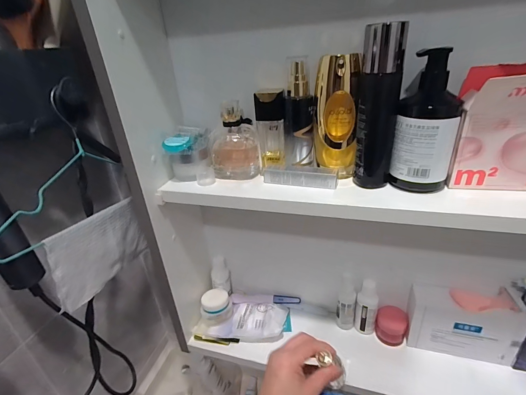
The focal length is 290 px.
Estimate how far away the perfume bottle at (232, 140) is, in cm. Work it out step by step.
Edge pixels: (237, 100), (237, 180)
True size ≈ 11.0 cm
Size in pixels = 180 - 100 = 80 px
Depth = focal length * true size / size in pixels = 290 * 11.0 / 80 = 39.9 cm
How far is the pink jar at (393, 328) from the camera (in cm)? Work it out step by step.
Edge pixels: (391, 305), (391, 346)
True size ≈ 6.7 cm
Size in pixels = 346 - 305 = 41 px
Depth = focal length * true size / size in pixels = 290 * 6.7 / 41 = 47.4 cm
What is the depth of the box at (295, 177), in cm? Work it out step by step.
Edge pixels: (263, 172), (338, 179)
True size ≈ 9.8 cm
Size in pixels = sqrt((338 - 263)^2 + (179 - 172)^2) = 75 px
Depth = focal length * true size / size in pixels = 290 * 9.8 / 75 = 37.9 cm
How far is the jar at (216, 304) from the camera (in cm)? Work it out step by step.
Edge pixels: (216, 288), (216, 323)
True size ≈ 6.4 cm
Size in pixels = 323 - 288 = 35 px
Depth = focal length * true size / size in pixels = 290 * 6.4 / 35 = 53.0 cm
